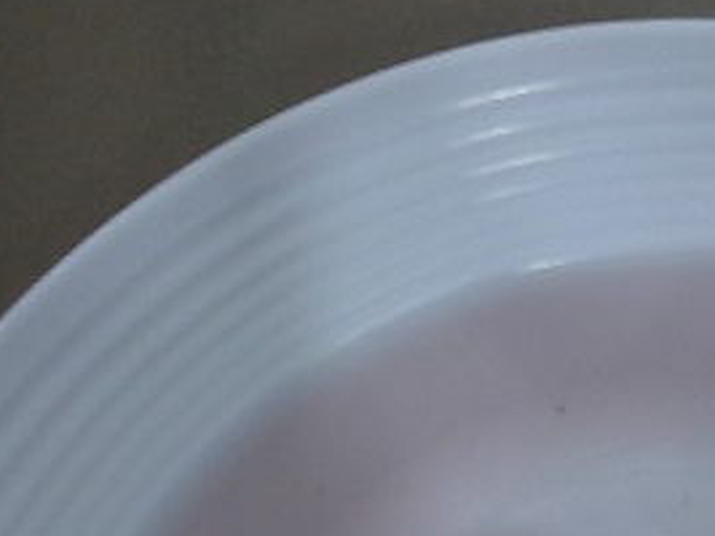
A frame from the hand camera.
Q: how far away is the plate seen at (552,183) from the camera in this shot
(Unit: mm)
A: 156 mm
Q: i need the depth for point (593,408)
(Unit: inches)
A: 6.4 in
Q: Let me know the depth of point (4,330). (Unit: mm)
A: 154 mm
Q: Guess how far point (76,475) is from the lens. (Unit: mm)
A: 152 mm
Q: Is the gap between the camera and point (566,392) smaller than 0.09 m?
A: no
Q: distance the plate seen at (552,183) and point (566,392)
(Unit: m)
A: 0.028 m
